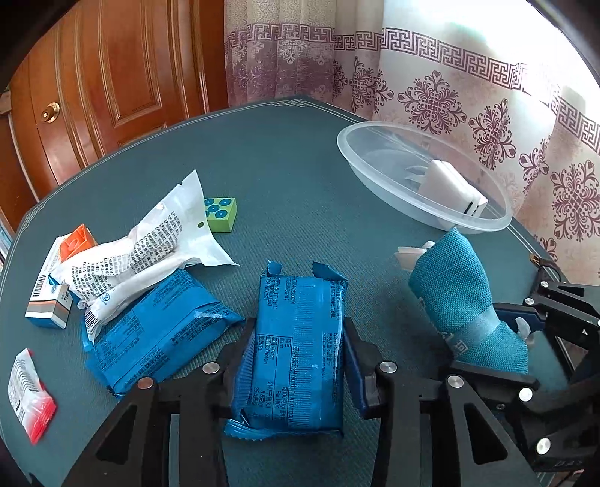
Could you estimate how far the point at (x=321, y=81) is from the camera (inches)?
17.8 inches
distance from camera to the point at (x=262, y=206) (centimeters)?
20.1 centimeters
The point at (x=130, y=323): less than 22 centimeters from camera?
yep
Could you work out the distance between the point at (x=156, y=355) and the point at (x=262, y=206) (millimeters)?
149 millimeters
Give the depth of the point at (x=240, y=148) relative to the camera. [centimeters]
27.9 centimeters
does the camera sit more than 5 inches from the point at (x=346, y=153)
yep
